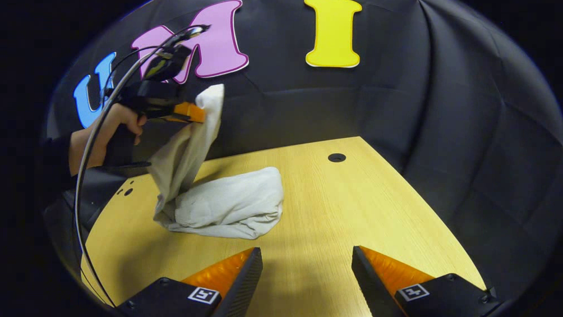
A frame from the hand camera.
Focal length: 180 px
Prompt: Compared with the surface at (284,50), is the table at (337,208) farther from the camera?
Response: No.

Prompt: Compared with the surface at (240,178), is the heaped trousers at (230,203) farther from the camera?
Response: No.

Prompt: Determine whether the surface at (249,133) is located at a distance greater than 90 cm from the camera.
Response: No.

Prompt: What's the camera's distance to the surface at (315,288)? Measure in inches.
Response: It's roughly 7.8 in from the lens.

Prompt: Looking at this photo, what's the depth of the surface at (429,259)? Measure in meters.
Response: The depth is 0.174 m.

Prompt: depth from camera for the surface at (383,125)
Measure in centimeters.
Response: That's 56.2 cm.

